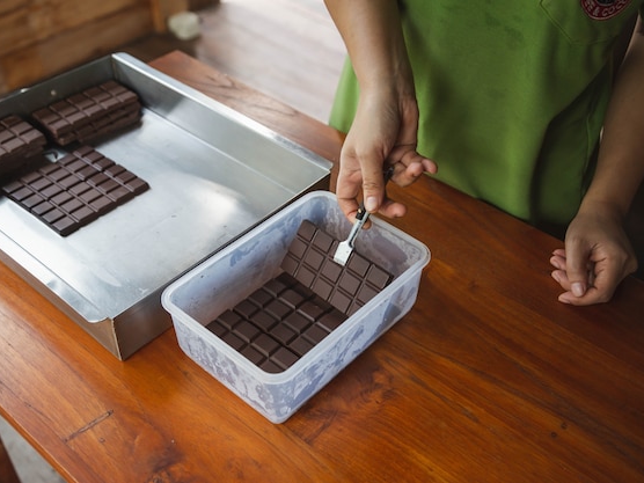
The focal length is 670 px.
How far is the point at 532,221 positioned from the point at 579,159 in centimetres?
13

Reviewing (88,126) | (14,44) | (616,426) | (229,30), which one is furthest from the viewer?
(229,30)

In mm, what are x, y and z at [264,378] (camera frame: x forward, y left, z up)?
(721, 61, -147)

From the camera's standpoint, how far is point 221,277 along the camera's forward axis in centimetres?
87

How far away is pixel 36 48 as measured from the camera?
106 inches

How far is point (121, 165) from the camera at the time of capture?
3.76 ft

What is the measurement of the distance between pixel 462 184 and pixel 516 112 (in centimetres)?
16

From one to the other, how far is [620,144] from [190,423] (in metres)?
0.78

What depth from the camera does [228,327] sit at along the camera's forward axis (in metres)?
0.84

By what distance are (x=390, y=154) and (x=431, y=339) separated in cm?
28

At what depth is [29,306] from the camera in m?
0.89

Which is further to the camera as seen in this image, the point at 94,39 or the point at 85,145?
the point at 94,39

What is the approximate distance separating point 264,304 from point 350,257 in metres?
0.13

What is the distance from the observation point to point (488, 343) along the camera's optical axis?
89 centimetres

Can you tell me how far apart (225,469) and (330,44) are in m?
2.78

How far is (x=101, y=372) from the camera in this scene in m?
0.82

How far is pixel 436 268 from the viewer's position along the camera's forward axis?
990 mm

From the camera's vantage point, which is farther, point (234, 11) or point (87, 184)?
point (234, 11)

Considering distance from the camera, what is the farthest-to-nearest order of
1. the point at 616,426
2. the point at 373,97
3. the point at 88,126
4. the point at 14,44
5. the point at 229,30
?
the point at 229,30 > the point at 14,44 > the point at 88,126 > the point at 373,97 > the point at 616,426

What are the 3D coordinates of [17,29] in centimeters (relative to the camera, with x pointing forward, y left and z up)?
(258, 116, 81)

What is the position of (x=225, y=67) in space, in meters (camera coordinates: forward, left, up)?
(2.97, 0.43, 0.77)

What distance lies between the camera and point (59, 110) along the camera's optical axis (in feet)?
3.86
